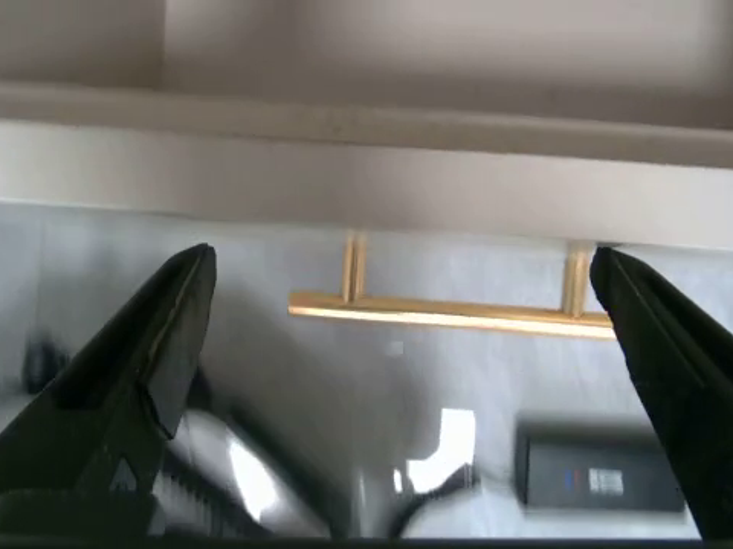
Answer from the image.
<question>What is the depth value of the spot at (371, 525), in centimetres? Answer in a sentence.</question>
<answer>The distance between the lens and the spot at (371, 525) is 67.9 cm.</answer>
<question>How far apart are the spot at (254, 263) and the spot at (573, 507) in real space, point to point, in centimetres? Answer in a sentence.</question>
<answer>distance from the spot at (254, 263) to the spot at (573, 507) is roughly 53.7 cm</answer>
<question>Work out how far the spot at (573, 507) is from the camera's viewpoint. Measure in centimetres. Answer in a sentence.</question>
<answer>The camera depth at the spot at (573, 507) is 65.4 cm.</answer>
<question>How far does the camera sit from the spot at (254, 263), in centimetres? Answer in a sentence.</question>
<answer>The distance between the lens and the spot at (254, 263) is 66.7 cm.</answer>
